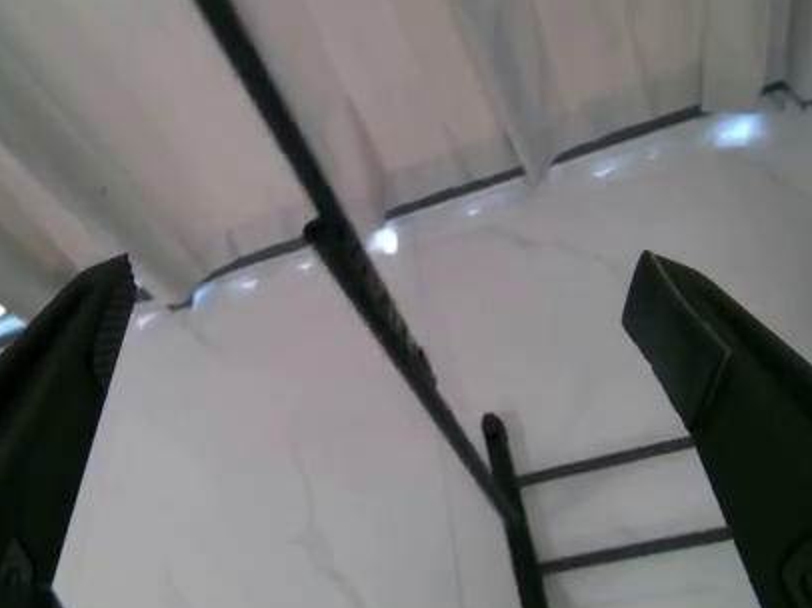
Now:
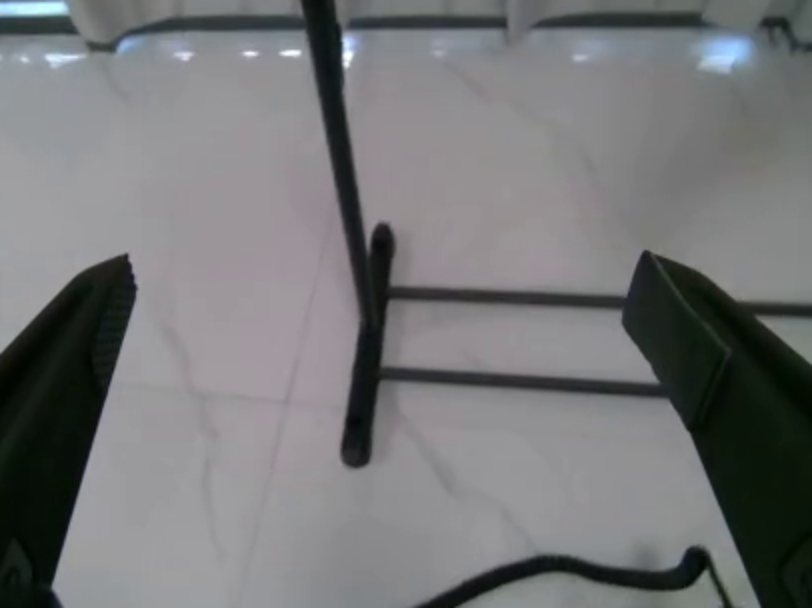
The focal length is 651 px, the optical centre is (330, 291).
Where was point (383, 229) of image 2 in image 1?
[490, 419]
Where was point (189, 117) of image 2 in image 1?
[276, 350]
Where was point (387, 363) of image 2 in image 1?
[542, 557]
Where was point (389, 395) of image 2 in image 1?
[556, 589]
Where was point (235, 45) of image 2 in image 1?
[290, 263]
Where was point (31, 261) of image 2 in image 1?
[189, 535]
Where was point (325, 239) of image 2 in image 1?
[438, 439]
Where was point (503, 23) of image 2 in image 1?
[521, 171]
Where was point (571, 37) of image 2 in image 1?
[586, 162]
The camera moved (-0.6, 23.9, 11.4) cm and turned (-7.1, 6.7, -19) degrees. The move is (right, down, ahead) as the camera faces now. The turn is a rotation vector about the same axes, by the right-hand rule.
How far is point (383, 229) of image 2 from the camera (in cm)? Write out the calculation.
Match in image 1: (490, 419)
Lens distortion: small
With the camera's turn undone = (490, 419) rotated by (7.1, -6.7, 19) degrees = (375, 368)
Disparity in y = 368 - 229 = 139 px
Pixels from centre = 368 - 291 = 77 px
Depth = (focal length × move down - pixels from centre × move ahead) / disparity = (651 × 23.9 - 77 × 11.4) / 139 = (15558.9 - 877.8) / 139 = 14681.1 / 139 = 105.6 cm
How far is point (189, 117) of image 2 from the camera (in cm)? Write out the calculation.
Match in image 1: (276, 350)
Lens distortion: small
With the camera's turn undone = (276, 350) rotated by (7.1, -6.7, 19) degrees = (196, 237)
Disparity in y = 237 - 117 = 120 px
Pixels from centre = 237 - 291 = -54 px
Depth = (focal length × move down - pixels from centre × move ahead) / disparity = (651 × 23.9 - (-54) × 11.4) / 120 = (15558.9 - (-615.6)) / 120 = 16174.5 / 120 = 134.8 cm
